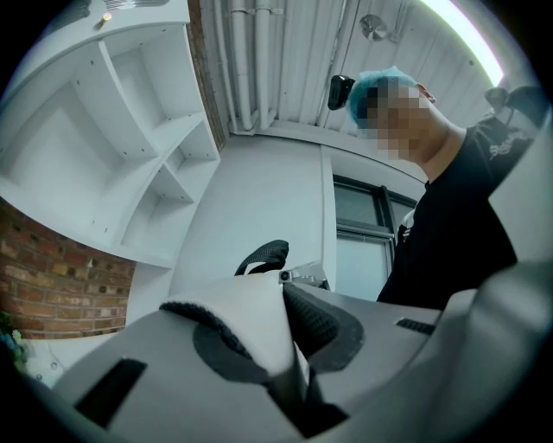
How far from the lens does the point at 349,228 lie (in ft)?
3.816

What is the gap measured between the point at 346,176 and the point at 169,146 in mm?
1773

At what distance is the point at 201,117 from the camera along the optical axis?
44.3 cm

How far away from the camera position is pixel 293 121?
51.20 inches

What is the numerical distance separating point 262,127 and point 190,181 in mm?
826

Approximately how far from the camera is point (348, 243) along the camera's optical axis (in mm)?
1193

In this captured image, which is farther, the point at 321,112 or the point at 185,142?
the point at 321,112

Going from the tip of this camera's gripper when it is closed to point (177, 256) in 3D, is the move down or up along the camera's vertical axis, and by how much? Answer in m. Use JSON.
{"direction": "down", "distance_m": 0.102}

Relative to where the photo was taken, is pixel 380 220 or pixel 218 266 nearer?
pixel 218 266

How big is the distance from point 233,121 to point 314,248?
1.287m

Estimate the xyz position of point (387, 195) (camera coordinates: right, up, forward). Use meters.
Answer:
(1.479, 0.342, 1.420)

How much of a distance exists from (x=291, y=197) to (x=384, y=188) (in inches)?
58.13

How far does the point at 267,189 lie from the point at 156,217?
76.6cm

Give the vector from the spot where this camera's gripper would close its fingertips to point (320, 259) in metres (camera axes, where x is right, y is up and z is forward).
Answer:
(0.287, -0.200, 0.712)

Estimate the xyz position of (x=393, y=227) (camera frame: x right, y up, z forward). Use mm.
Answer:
(1356, -74, 1218)

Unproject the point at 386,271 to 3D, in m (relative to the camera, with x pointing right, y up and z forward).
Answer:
(1.175, -0.538, 1.101)

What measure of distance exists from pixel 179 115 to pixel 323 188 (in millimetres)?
1077

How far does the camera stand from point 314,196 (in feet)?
3.358

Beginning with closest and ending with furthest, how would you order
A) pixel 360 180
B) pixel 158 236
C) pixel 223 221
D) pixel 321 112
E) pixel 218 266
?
pixel 158 236, pixel 218 266, pixel 223 221, pixel 321 112, pixel 360 180

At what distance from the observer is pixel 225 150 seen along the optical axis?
3.992 feet

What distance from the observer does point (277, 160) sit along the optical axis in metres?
1.175

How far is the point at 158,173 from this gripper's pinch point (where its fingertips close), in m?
0.576

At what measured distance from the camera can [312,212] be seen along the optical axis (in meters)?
0.962

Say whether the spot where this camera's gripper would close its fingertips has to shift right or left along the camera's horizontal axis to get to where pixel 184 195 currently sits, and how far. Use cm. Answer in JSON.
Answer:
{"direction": "left", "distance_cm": 42.3}

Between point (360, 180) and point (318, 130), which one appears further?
point (360, 180)

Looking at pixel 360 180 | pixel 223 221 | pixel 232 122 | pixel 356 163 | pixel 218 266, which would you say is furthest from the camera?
pixel 360 180

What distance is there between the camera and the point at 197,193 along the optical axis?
1.935 ft
